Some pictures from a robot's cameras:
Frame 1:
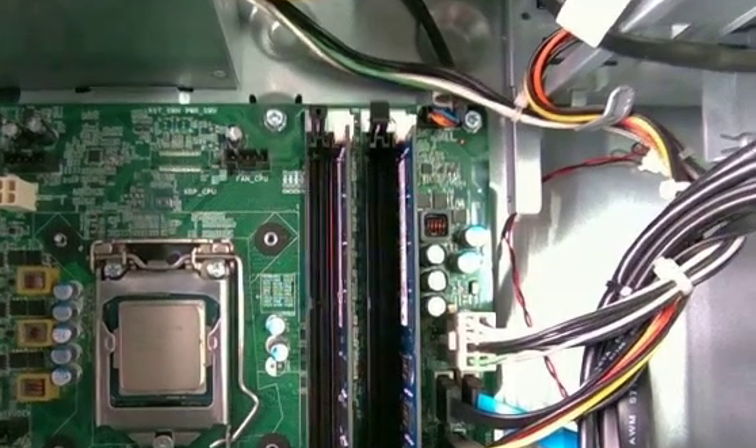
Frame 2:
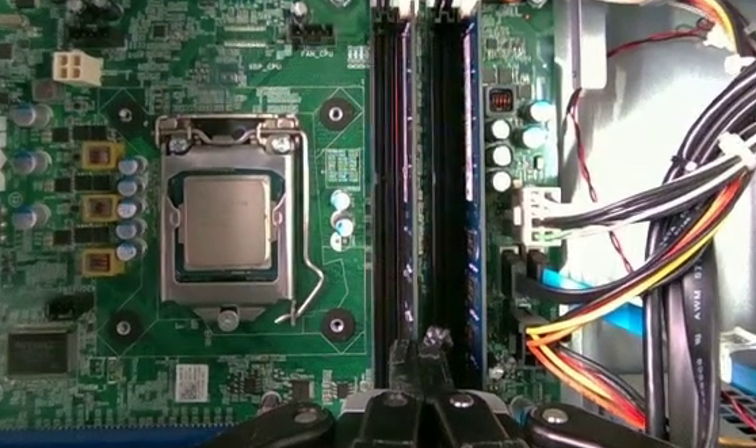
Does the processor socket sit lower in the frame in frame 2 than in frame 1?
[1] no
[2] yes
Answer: 1
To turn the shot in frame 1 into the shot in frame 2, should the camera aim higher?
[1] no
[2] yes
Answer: 1
